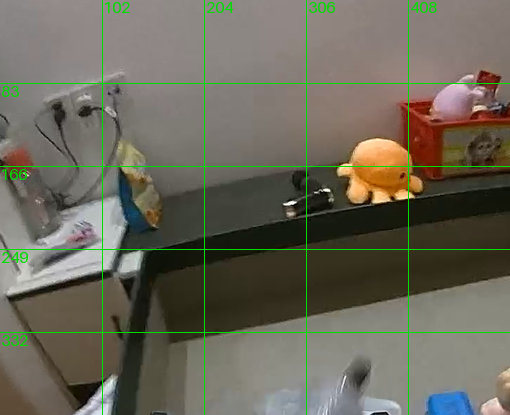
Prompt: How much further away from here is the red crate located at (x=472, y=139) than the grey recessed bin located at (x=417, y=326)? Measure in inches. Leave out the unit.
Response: 31.0

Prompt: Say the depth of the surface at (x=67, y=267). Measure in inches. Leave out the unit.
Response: 37.3

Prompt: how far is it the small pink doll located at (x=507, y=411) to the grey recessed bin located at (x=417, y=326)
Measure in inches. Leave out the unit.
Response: 3.8

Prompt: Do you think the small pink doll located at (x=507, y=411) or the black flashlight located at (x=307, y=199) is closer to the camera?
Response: small pink doll

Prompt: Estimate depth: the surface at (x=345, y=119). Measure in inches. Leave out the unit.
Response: 47.7

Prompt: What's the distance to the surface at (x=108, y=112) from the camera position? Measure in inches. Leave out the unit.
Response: 44.2

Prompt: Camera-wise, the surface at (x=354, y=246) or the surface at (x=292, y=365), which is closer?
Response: surface at (x=292, y=365)

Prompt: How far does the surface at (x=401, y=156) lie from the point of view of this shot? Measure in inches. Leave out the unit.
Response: 38.0

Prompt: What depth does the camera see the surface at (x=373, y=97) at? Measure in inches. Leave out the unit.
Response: 46.7

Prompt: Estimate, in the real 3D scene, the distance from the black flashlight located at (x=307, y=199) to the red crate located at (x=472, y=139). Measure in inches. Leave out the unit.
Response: 18.5

